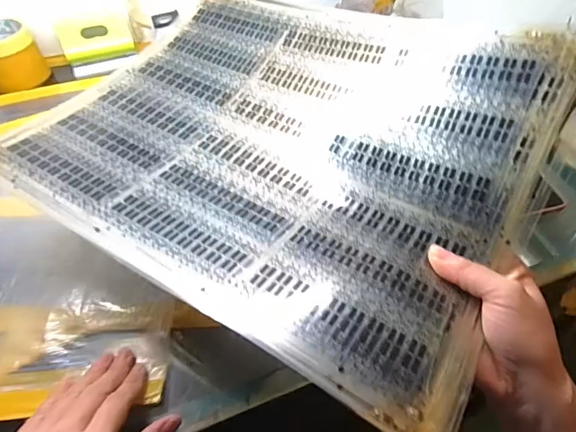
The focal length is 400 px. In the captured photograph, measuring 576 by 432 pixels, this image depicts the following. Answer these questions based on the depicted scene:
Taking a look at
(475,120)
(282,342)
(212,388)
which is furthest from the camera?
(212,388)

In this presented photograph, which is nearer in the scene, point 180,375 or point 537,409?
point 537,409

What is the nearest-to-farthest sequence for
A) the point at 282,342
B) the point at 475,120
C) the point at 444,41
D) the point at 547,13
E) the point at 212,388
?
the point at 282,342 → the point at 475,120 → the point at 444,41 → the point at 212,388 → the point at 547,13

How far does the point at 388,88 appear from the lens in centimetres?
34.6

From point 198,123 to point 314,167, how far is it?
0.415 feet

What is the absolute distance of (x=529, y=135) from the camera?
0.265 metres

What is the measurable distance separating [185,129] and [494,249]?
291mm

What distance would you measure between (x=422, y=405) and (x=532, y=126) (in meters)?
0.199

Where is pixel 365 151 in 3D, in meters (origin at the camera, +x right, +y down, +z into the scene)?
(0.069, -0.057, 0.343)

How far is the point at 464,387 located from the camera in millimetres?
222

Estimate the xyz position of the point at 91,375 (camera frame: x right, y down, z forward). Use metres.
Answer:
(-0.156, 0.127, 0.357)

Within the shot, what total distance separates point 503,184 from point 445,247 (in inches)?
2.43

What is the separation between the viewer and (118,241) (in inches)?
11.81

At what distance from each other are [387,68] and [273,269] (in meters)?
0.211

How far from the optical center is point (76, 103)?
0.429 meters

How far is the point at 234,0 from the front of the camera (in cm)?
46.9

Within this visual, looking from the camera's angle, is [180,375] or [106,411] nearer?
[106,411]

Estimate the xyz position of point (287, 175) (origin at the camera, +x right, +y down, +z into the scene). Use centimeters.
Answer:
(0.2, -3.6, 34.9)

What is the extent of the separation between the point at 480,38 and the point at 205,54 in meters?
0.287

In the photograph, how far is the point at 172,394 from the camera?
1.164 ft

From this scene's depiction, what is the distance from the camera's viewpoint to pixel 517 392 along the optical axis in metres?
0.247

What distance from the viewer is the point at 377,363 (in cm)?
22.8
